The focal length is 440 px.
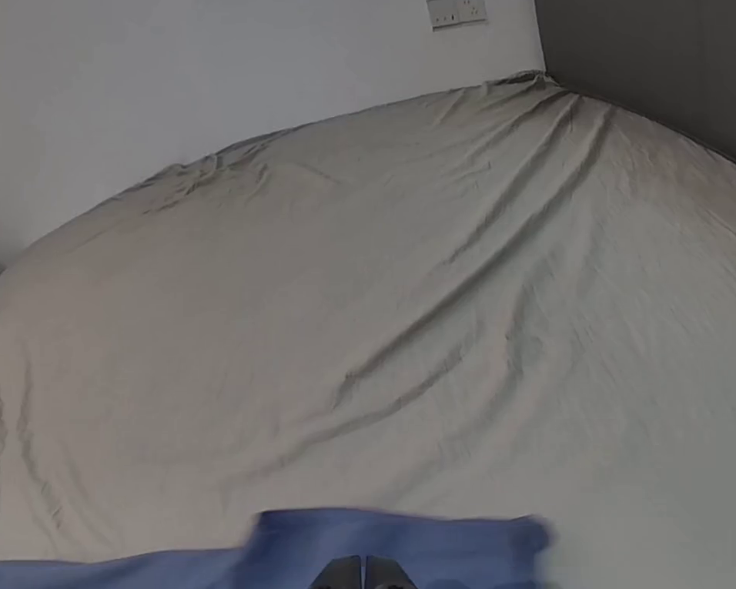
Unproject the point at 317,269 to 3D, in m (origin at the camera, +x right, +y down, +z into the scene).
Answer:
(-0.066, -0.034, 0.572)

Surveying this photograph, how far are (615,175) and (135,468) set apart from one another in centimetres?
75.9

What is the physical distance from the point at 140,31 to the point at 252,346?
125.7 centimetres

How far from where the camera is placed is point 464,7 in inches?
46.57

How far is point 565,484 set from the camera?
0.26 meters

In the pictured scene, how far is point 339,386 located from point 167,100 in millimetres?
1299

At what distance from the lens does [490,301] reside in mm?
437

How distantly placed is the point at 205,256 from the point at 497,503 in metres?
0.61

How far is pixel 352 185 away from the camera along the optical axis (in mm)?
791

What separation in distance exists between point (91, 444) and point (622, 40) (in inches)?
48.14

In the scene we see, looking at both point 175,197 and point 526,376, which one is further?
point 175,197

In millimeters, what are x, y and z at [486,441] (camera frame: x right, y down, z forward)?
(90, 109, 307)

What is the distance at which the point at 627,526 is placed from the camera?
223mm

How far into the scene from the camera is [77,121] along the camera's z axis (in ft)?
4.06

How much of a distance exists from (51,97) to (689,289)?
1755 mm

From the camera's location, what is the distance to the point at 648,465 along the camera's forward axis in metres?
0.25

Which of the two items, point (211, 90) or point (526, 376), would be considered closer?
point (526, 376)

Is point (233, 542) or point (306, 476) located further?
point (306, 476)

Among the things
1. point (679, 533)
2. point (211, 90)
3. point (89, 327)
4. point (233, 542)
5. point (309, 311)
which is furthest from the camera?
point (211, 90)

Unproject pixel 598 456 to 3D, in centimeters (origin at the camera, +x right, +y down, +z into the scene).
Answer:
(16.7, 11.1, 27.0)

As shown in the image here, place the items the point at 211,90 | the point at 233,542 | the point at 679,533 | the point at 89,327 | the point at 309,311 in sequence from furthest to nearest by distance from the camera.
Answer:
the point at 211,90, the point at 89,327, the point at 309,311, the point at 233,542, the point at 679,533

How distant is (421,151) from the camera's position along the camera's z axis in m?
0.86

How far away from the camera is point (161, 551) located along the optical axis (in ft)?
0.92
